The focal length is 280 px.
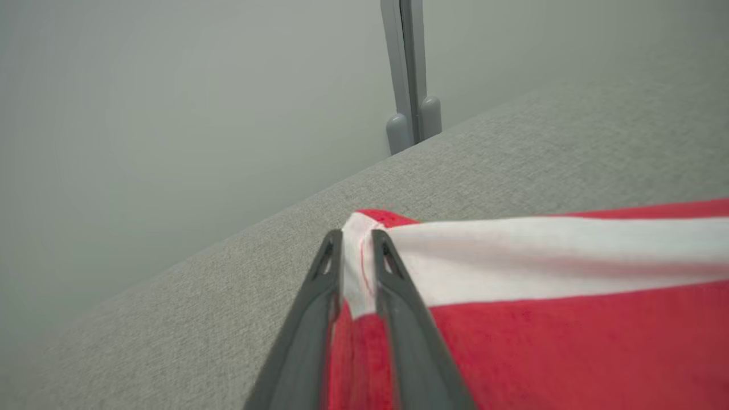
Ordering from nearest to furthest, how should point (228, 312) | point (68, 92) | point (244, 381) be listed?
point (244, 381)
point (228, 312)
point (68, 92)

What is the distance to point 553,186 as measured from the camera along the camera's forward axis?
149mm

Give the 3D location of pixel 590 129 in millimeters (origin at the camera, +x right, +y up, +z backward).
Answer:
(146, 56, -177)

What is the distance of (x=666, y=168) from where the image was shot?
13.8cm

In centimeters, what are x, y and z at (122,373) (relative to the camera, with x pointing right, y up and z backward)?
(-12.4, -8.1, -13.7)

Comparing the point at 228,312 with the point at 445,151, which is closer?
the point at 228,312

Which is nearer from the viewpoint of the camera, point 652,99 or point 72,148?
point 652,99

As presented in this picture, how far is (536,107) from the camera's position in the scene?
0.211 meters

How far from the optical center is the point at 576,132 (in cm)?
17.7

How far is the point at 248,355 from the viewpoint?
0.127m

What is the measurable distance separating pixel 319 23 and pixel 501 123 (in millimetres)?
263

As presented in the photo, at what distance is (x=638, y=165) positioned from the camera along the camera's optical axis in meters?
0.144

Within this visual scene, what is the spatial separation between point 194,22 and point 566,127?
359mm

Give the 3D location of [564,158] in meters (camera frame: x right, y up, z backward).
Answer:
(0.118, 0.034, -0.163)

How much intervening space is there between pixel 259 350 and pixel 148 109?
32.3 cm

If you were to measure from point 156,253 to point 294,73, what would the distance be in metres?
0.324

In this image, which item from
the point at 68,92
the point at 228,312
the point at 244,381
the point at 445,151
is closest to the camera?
the point at 244,381

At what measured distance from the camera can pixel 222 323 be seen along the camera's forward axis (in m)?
0.144

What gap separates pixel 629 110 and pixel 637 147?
4.7 centimetres

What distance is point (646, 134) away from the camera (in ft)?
0.525

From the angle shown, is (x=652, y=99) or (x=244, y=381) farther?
(x=652, y=99)

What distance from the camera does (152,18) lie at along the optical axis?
0.268 m
